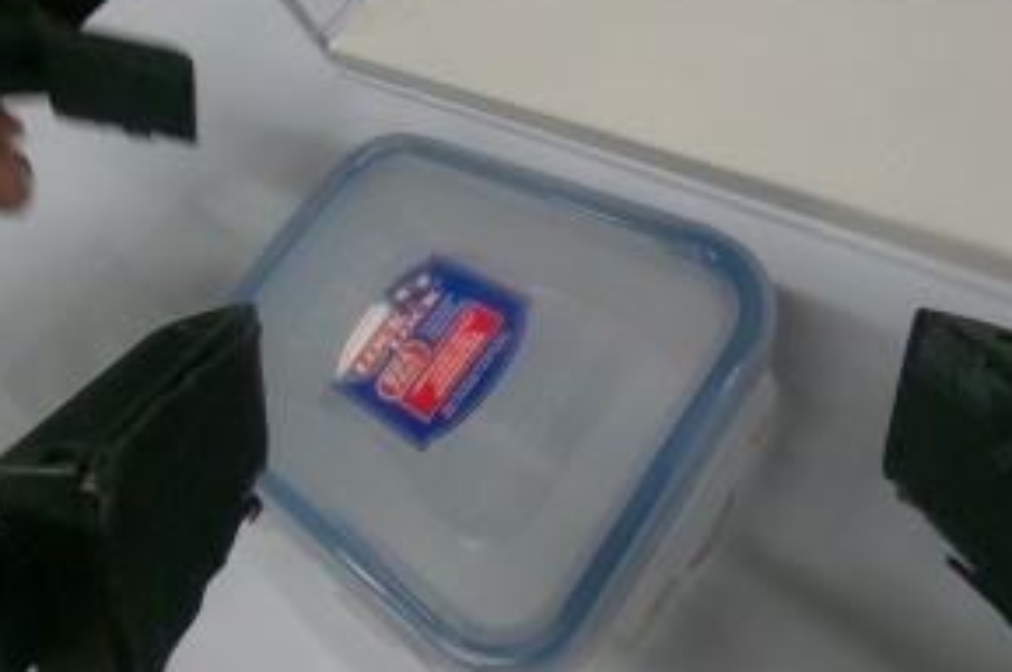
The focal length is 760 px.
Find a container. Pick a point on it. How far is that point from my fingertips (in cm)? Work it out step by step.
Where the fingertips would meet: at (559, 355), depth: about 11.2 cm
Container: at (513, 400), depth: about 14.3 cm
Forward = object depth - fingertip depth = 14.3 - 11.2 = 3.1 cm
Right of the fingertips: about -0.6 cm
Down from the fingertips: about 1.0 cm
Total distance = sqrt(forward^2 + right^2 + down^2) = sqrt(3.1^2 + (-0.6)^2 + 1.0^2) = 3.3 cm
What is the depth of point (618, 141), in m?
0.22
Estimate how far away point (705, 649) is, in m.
0.15
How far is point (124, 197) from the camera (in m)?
0.34
